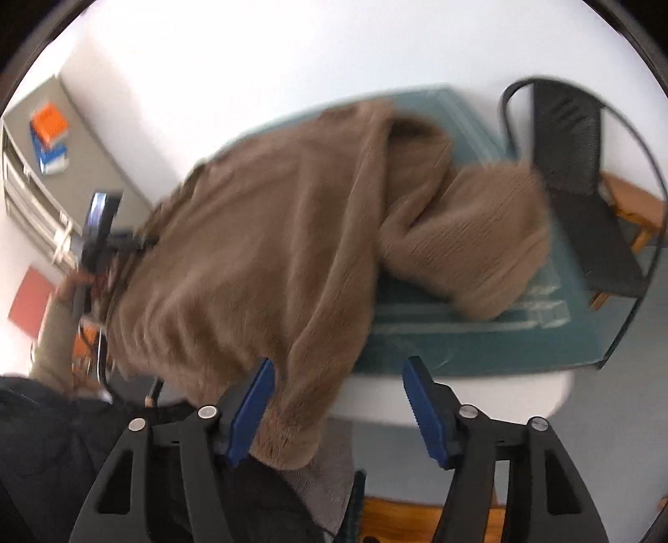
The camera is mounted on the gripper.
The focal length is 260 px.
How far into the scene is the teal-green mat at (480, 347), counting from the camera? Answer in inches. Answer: 5.6 in
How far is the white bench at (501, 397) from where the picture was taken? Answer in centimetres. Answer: 12.0 cm
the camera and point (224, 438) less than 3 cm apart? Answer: no
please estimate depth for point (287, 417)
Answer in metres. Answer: 0.128 m
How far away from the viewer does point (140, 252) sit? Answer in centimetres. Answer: 32.5 cm
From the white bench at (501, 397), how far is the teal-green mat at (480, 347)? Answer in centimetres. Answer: 3.5 cm
